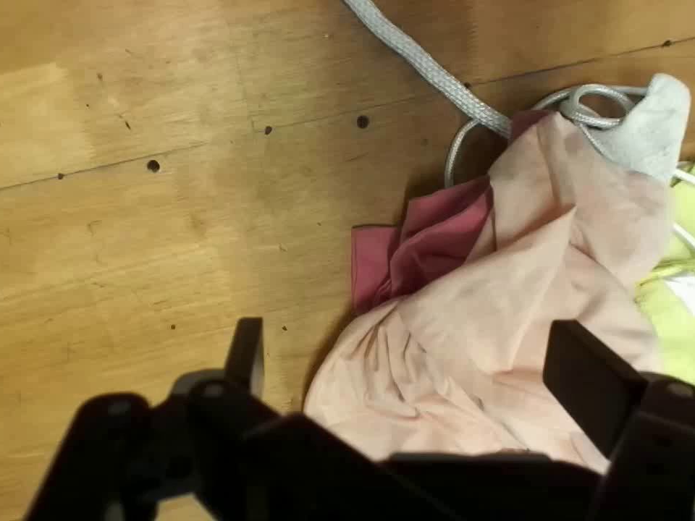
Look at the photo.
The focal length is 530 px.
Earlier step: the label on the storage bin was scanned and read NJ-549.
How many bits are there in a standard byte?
Eight bits
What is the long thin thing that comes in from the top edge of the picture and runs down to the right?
It is a grey braided cord.
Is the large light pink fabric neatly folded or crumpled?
Crumpled
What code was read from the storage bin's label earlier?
NJ-549
I'd like the distance from the camera to the pink cloth at pixel [478, 340]. Report lengths in millimeters.
Estimated at 351 millimeters.
What is the distance between the camera and the spot at [429, 345], in millimeters?
It's roughly 358 millimeters from the lens.
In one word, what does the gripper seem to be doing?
Grasping
